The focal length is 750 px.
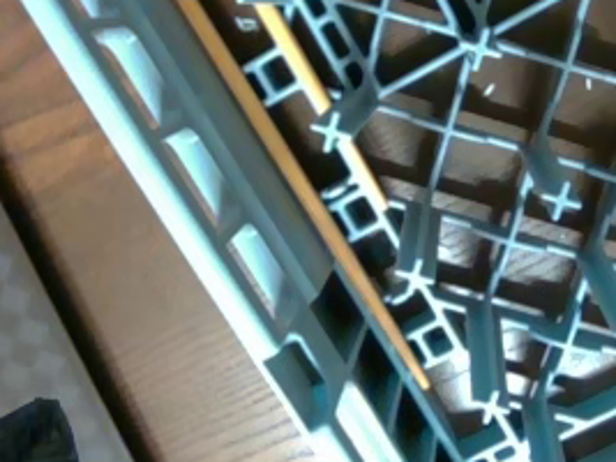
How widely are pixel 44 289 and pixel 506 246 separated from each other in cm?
21.5

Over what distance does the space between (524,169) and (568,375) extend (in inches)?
4.04

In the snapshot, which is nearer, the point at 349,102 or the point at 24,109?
the point at 349,102

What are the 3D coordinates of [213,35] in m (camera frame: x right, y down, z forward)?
(-0.037, -0.079, 0.309)

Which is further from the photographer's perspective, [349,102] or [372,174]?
[372,174]

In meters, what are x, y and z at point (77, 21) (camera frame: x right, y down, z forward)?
(-0.069, -0.064, 0.237)

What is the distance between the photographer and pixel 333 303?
1.025 ft

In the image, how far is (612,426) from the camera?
339 millimetres

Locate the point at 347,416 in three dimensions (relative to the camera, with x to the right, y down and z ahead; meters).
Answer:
(0.015, 0.068, 0.279)

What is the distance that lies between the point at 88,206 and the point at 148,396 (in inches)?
3.84

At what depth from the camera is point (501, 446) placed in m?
0.340

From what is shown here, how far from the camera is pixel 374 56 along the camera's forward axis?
30.0cm

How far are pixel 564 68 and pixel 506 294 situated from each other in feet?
0.344

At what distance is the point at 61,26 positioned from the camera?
232 mm

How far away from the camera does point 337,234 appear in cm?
32.2

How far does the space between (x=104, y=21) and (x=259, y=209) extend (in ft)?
0.273

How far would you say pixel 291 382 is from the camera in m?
0.259

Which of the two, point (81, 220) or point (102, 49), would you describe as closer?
point (102, 49)

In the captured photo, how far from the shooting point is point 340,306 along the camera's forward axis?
316 mm

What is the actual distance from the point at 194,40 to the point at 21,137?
103 mm

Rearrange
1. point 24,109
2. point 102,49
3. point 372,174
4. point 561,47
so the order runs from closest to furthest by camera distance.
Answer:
point 102,49
point 561,47
point 372,174
point 24,109

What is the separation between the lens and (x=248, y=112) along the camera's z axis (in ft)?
1.024

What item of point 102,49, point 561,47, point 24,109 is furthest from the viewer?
point 24,109
